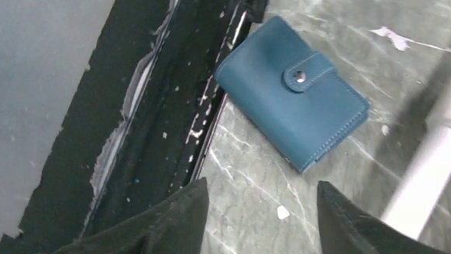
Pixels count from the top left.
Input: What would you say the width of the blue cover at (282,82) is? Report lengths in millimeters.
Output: 74
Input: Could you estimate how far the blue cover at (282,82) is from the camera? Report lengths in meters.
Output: 0.260
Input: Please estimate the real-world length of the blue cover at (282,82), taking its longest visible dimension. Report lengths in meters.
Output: 0.107
